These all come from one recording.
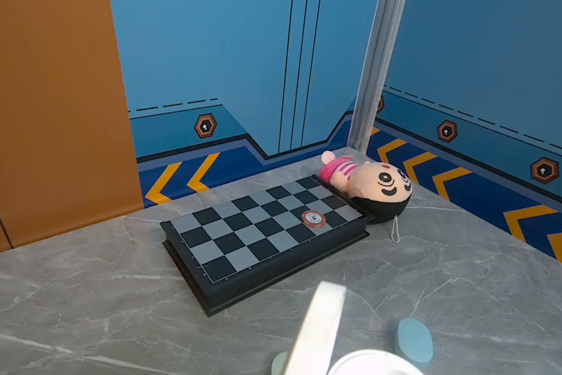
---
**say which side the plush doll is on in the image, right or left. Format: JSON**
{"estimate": "right"}

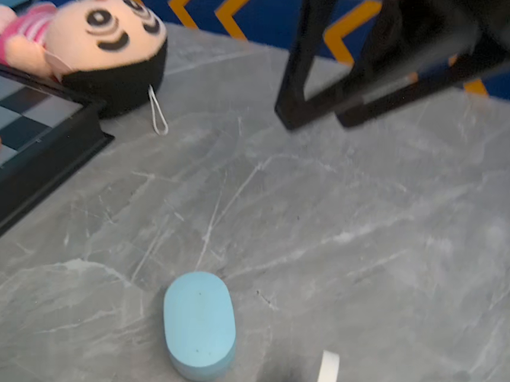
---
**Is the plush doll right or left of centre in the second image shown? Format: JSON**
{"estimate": "left"}

